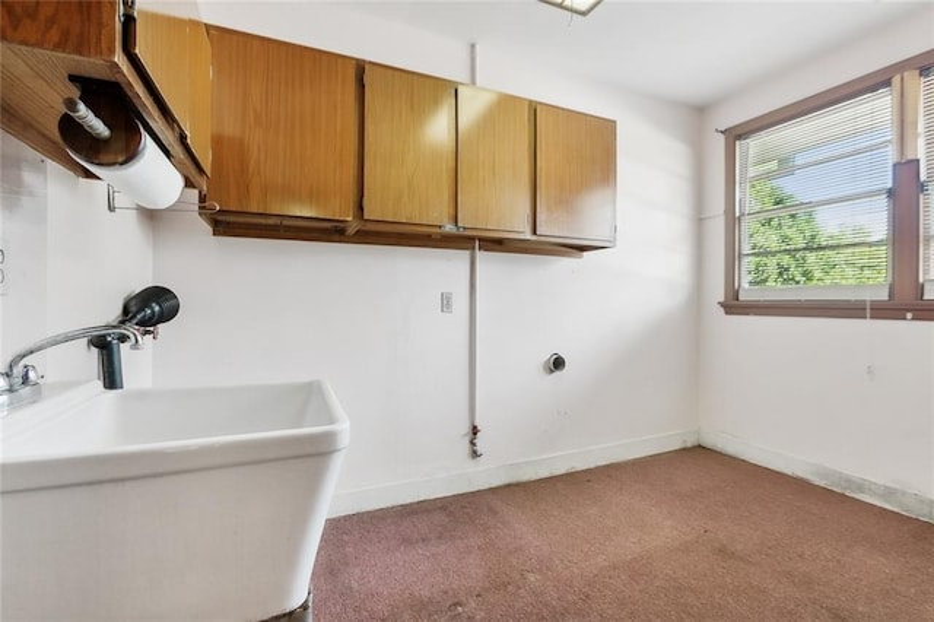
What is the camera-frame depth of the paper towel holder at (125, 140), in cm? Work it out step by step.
Opposite edges: (80, 87), (169, 207)
Real span parallel to the image plane ≈ 29.4 cm
Span in pixels = √((169 - 80)² + (207 - 87)²) = 149 px
Focal length ≈ 420 px
Distance from the camera = focal length · real span / span in pixels = 420 · 29.4 / 149 = 82.9 cm
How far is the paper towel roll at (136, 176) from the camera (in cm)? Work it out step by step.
Opposite edges: (67, 148), (183, 191)
Real span parallel to the image plane ≈ 27.7 cm
Span in pixels = √((183 - 67)² + (191 - 148)²) = 124 px
Distance from the camera = focal length · real span / span in pixels = 420 · 27.7 / 124 = 93.8 cm
